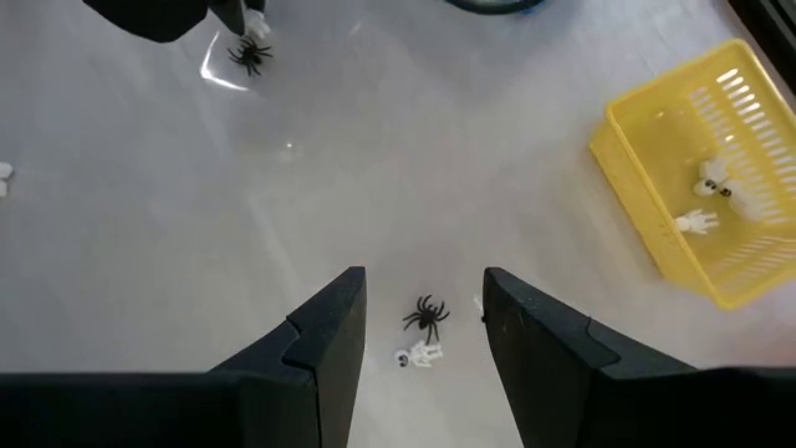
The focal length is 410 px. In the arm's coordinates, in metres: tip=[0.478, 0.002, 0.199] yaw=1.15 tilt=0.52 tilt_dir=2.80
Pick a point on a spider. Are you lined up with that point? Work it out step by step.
Spider: at (427, 316)
Spot straight below the gripper: (422, 288)
Offset right in the picture ~ 0.003 m
Offset up in the picture ~ -0.022 m
Picture right, in the arm's axes = (cos(yaw), sin(yaw)) = (cos(1.15), sin(1.15)) = (0.408, 0.913)
Picture up, in the arm's axes = (-sin(yaw), cos(yaw)) = (-0.913, 0.408)
Move = offset right * picture right + offset up * picture up = 0.003 * (0.408, 0.913) + (-0.022) * (-0.913, 0.408) = (0.021, -0.006) m
New position = tip + move = (0.478, 0.002) + (0.021, -0.006) = (0.499, -0.004) m
Distance to move = sqrt(0.021**2 + (-0.006)**2) = 0.022 m
Lined up (within 0.02 m)? 0.022 >= 0.02, so no
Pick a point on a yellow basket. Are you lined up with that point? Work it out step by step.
Yellow basket: at (709, 112)
Spot straight below the gripper: (422, 288)
Offset right in the picture ~ 0.221 m
Offset up in the picture ~ 0.132 m
Picture right, in the arm's axes = (cos(yaw), sin(yaw)) = (cos(1.15), sin(1.15)) = (0.408, 0.913)
Picture up, in the arm's axes = (-sin(yaw), cos(yaw)) = (-0.913, 0.408)
Move = offset right * picture right + offset up * picture up = 0.221 * (0.408, 0.913) + 0.132 * (-0.913, 0.408) = (-0.030, 0.256) m
New position = tip + move = (0.478, 0.002) + (-0.030, 0.256) = (0.448, 0.258) m
Distance to move = sqrt((-0.030)**2 + 0.256**2) = 0.258 m
Lined up (within 0.02 m)? 0.258 >= 0.02, so no
